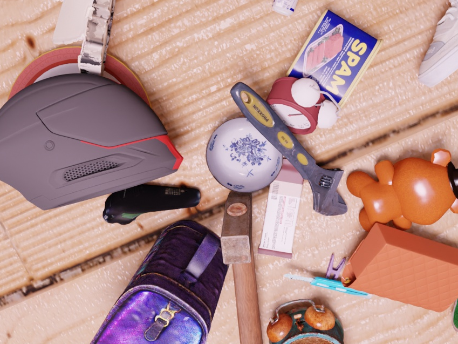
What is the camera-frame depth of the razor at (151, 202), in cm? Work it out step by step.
Edges: (102, 215), (199, 190)
Real span across the line of sight ≈ 15.6 cm
Apparent span = √((199 − 102)² + (215 − 190)²) = 100 px
Focal length ≈ 500 px
Distance = focal length × real span ÷ apparent span = 500 × 15.6 ÷ 100 = 78.0 cm
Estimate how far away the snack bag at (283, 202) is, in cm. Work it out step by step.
Edges: (286, 159), (269, 255)
Real span across the line of sight ≈ 15.2 cm
Apparent span = √((286 − 269)² + (255 − 159)²) = 97 px
Distance = focal length × real span ÷ apparent span = 500 × 15.2 ÷ 97 = 78.4 cm
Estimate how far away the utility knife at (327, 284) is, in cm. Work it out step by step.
Edges: (286, 273), (371, 295)
Real span across the line of sight ≈ 13.8 cm
Apparent span = √((371 − 286)² + (295 − 273)²) = 88 px
Distance = focal length × real span ÷ apparent span = 500 × 13.8 ÷ 88 = 78.4 cm
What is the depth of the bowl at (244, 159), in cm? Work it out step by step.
Edges: (214, 131), (267, 185)
Real span across the line of sight ≈ 11.5 cm
Apparent span = √((267 − 214)² + (185 − 131)²) = 76 px
Distance = focal length × real span ÷ apparent span = 500 × 11.5 ÷ 76 = 75.7 cm
